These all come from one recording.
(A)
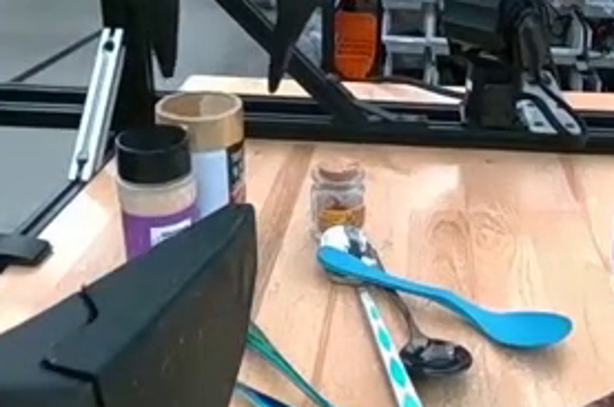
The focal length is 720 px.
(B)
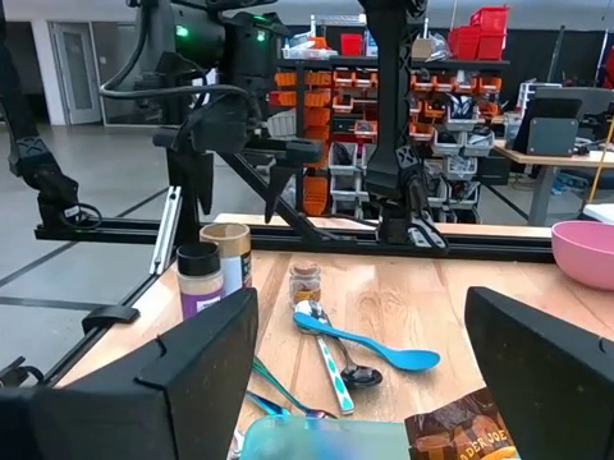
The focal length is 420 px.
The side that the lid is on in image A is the left.
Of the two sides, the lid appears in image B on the left.
